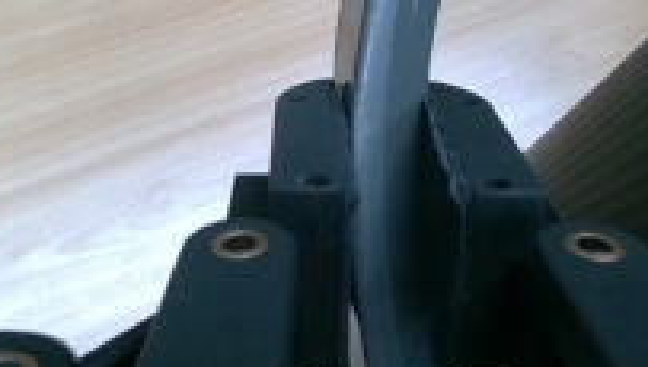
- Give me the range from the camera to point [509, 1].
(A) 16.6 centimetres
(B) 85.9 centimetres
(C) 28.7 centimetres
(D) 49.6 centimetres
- (D) 49.6 centimetres
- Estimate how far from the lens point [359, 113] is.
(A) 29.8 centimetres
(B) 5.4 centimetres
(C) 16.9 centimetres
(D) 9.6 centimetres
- (D) 9.6 centimetres
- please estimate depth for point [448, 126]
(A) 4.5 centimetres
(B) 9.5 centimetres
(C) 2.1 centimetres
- (B) 9.5 centimetres
